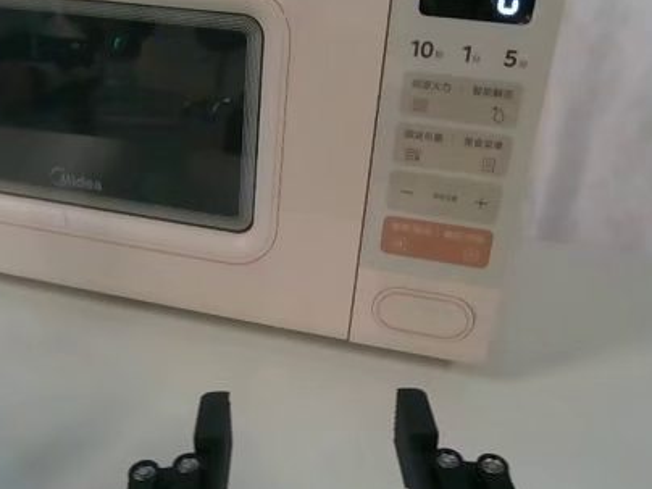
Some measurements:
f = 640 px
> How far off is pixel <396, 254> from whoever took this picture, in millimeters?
Looks like 358 mm.
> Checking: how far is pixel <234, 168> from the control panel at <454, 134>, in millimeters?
123 mm
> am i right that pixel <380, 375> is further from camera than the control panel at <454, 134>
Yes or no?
yes
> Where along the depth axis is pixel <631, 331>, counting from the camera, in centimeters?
46 cm, roughly.
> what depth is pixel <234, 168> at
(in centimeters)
It's 36 cm away.
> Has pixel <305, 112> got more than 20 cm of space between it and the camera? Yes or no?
yes
